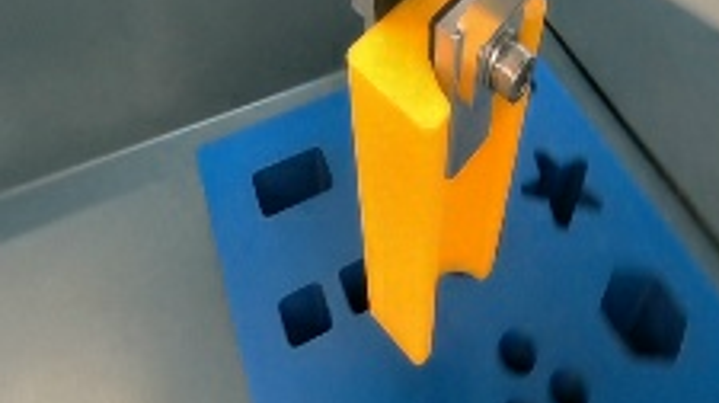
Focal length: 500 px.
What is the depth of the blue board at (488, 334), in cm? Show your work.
Actual size ≈ 23.3 cm
Edge pixels: (249, 392), (706, 283)
Size in the image = sqrt((706 - 249)^2 + (392 - 283)^2) = 470 px
Depth = focal length * actual size / size in the image = 500 * 23.3 / 470 = 24.8 cm
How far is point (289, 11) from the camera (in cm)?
37.5
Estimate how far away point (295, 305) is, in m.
0.259
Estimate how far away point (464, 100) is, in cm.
12.2
